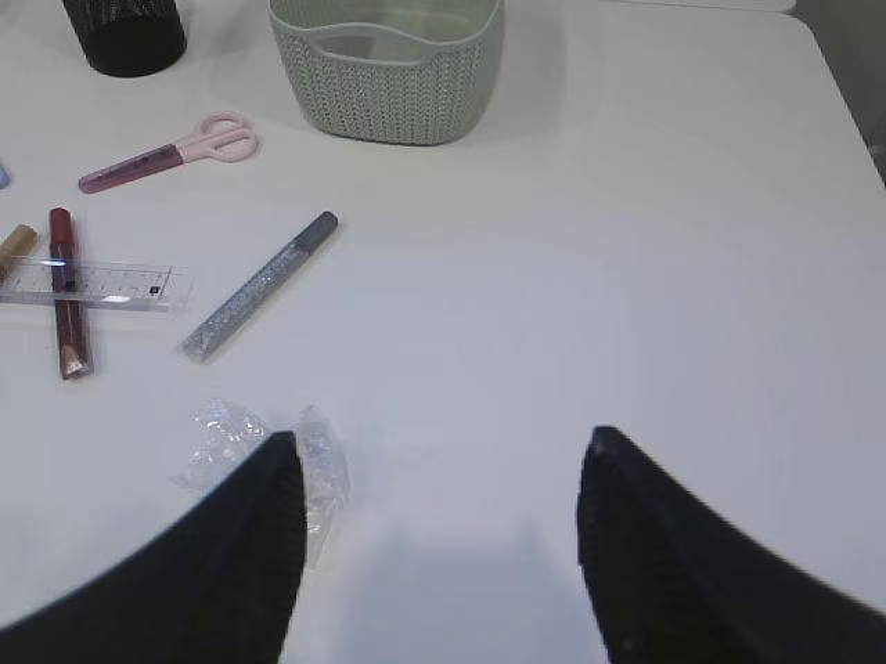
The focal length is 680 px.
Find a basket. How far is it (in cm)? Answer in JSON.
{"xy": [385, 61], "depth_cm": 43.4}
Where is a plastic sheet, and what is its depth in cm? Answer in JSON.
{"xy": [326, 471], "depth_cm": 34.6}
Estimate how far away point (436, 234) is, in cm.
44.9
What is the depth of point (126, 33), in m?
0.515
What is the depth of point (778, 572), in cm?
7.6
